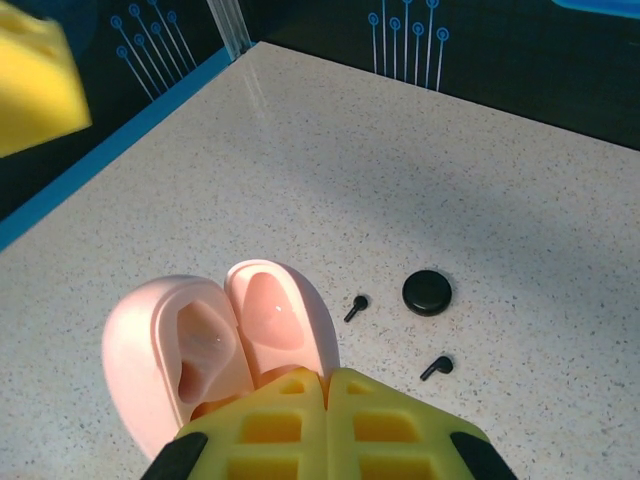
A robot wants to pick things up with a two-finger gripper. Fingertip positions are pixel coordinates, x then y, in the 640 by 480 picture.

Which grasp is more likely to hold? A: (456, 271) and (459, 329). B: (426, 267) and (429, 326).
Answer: B

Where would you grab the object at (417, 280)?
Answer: [[392, 291], [461, 300]]

